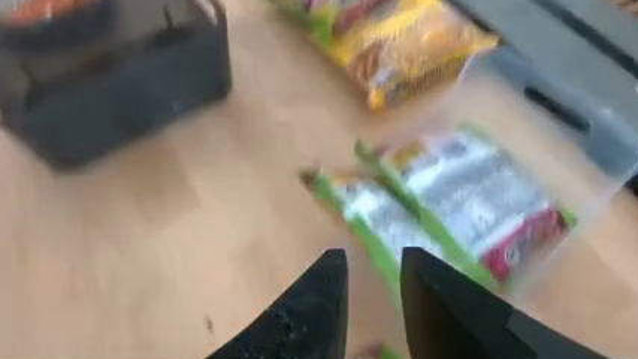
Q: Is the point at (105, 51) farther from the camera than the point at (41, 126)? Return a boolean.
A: True
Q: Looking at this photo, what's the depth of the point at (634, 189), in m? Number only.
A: 0.381
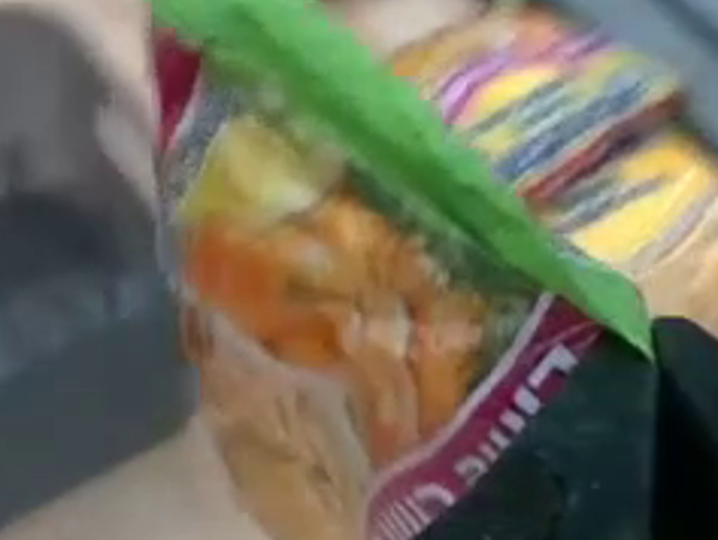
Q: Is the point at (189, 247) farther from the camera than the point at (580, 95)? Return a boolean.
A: False
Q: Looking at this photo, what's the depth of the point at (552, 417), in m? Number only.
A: 0.079
